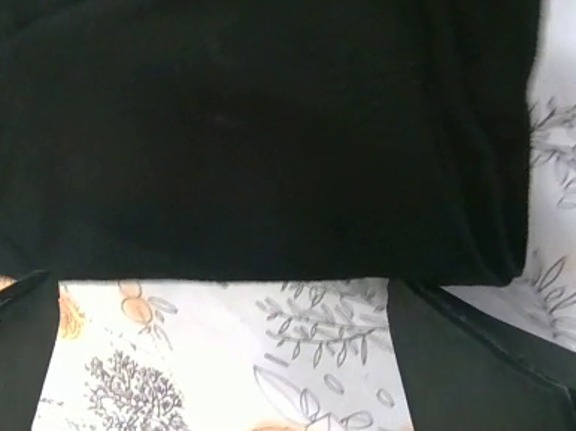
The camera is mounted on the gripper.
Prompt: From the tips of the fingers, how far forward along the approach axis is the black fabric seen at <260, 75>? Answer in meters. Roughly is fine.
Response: approx. 0.03 meters

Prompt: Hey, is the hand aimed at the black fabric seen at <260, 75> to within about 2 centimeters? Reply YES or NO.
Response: NO

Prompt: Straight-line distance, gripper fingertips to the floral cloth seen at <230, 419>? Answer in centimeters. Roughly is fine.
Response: approx. 8 centimeters

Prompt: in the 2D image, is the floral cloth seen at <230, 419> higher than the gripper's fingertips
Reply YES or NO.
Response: NO

